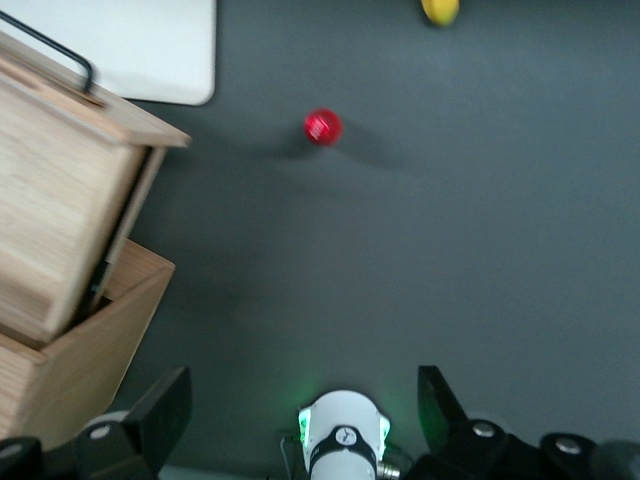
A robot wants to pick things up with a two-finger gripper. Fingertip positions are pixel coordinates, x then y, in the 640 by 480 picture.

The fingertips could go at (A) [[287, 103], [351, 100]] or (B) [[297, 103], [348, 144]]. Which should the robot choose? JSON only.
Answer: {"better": "B", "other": "misses"}

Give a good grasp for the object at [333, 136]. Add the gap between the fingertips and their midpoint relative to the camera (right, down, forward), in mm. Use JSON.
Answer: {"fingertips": [[317, 149], [324, 103]], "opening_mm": 60, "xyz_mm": [-4, -153, 519]}

